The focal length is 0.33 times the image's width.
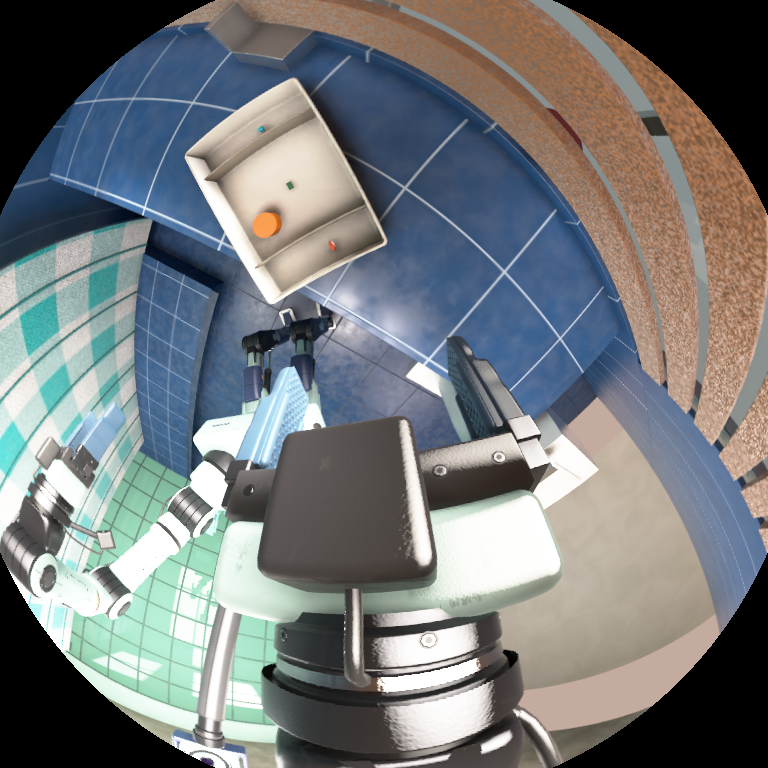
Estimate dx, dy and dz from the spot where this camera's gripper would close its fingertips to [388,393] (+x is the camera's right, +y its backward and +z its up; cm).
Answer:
(3.4, -136.7, -6.6)

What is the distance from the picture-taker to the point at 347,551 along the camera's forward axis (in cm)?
3.3

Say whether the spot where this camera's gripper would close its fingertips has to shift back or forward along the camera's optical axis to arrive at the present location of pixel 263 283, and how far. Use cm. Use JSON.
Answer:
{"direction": "forward", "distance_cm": 14.7}

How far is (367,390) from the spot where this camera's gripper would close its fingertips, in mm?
1349

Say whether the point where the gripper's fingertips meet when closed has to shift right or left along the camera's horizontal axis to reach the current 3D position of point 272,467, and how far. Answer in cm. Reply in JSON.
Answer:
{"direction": "left", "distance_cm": 4.3}

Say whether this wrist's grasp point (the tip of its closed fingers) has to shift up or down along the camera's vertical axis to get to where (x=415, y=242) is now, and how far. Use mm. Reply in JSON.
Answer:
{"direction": "up", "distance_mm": 192}

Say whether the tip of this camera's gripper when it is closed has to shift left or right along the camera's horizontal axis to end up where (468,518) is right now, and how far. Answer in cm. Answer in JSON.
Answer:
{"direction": "right", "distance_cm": 2.8}

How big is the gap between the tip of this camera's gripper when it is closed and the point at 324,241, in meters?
0.255

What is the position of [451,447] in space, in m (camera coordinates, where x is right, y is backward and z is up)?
(0.020, -0.072, -0.019)

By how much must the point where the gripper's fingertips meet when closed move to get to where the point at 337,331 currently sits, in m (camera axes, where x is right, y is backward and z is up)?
(-0.232, -1.110, 0.261)

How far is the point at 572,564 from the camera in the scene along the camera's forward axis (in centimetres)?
184.1

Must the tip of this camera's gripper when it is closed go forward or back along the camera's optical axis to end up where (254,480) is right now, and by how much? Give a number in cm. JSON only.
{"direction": "back", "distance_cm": 8.5}

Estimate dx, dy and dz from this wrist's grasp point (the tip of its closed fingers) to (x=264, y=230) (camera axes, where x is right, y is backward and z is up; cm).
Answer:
(-15.4, -11.2, 19.8)

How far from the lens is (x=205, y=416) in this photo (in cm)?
157.3

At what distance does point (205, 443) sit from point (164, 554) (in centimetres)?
31.6

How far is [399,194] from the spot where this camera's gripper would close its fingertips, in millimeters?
277

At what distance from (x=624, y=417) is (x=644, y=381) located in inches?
39.21

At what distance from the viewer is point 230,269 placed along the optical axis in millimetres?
1012

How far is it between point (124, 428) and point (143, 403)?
0.266m

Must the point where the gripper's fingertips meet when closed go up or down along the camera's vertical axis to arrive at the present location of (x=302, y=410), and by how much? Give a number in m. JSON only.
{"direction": "down", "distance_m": 0.025}
